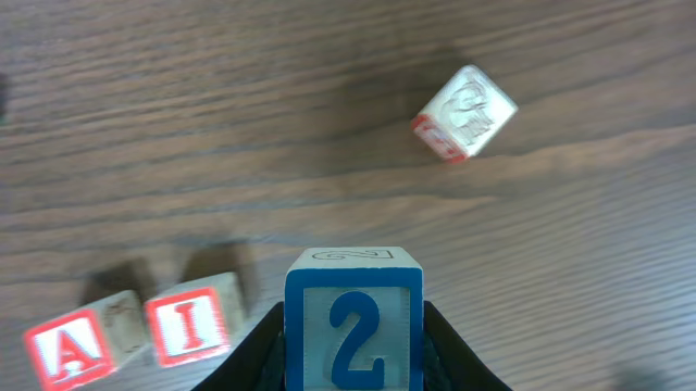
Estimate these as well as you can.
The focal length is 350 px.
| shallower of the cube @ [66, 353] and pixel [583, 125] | the cube @ [66, 353] |
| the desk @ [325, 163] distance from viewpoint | 7.2 in |
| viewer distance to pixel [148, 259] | 7.1 in |
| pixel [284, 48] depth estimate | 7.2 in |
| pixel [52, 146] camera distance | 7.0 in |
